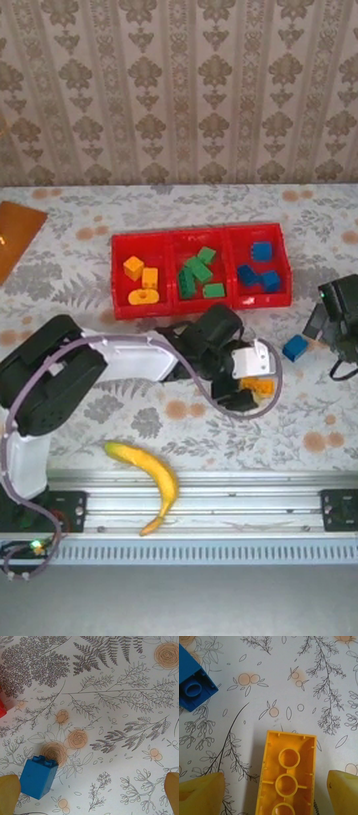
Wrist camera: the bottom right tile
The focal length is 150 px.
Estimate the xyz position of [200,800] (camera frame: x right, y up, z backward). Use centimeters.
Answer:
(-3.2, -3.5, -6.8)

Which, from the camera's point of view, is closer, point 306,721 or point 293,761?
point 293,761

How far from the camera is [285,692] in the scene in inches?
4.97

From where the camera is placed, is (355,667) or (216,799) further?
(355,667)

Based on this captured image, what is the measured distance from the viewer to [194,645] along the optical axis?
15.0 centimetres

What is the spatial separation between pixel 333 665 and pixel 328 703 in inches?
1.55

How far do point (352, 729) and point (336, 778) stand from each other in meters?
0.051

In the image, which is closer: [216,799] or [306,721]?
[216,799]

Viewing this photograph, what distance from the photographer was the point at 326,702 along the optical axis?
121 mm

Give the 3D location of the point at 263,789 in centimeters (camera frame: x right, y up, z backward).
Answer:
(-0.3, -3.9, -8.9)

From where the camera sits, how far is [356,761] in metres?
0.105

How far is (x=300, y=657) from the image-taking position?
0.446ft

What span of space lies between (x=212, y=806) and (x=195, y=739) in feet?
0.196

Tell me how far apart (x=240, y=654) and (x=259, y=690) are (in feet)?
0.147

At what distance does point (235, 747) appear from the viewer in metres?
0.116

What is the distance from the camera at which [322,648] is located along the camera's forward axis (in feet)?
0.449

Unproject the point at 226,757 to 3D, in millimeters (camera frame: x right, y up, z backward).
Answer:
(-32, -25, -114)

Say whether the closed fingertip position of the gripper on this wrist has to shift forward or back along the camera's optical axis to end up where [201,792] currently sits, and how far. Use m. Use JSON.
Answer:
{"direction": "back", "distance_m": 0.025}

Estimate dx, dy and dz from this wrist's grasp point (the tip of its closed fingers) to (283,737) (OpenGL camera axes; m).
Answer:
(0.005, 0.027, -0.001)

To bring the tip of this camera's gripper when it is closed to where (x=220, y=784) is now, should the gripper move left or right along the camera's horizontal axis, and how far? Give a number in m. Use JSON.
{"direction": "left", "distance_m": 0.034}

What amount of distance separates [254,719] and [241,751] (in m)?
0.028

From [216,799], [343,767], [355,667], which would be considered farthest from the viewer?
[355,667]

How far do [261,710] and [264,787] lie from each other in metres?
0.061

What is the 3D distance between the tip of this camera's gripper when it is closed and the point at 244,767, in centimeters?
2.8

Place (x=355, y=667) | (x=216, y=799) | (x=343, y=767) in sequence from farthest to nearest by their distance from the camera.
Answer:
(x=355, y=667) > (x=343, y=767) > (x=216, y=799)

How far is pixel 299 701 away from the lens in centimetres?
12.3

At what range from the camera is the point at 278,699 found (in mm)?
125
